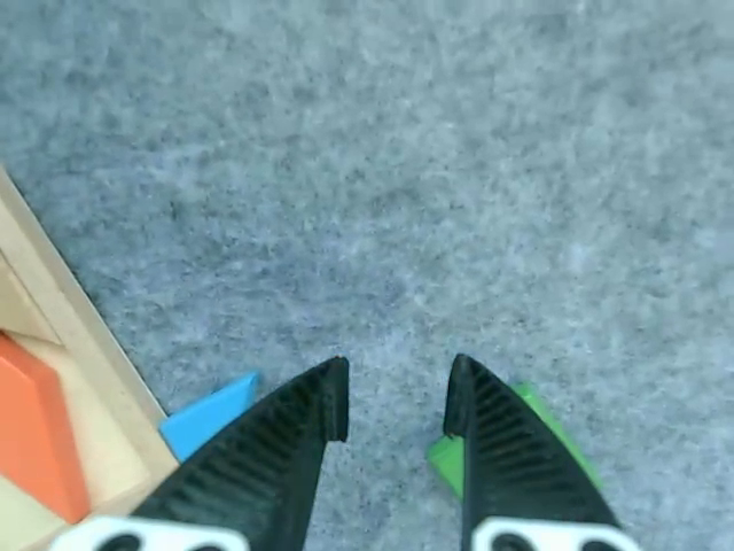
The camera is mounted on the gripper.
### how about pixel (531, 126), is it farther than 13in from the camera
No

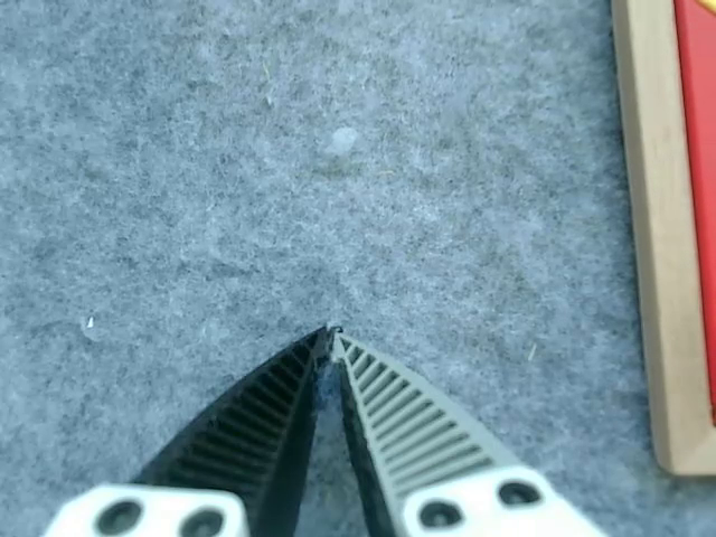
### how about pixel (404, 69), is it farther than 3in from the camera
Yes

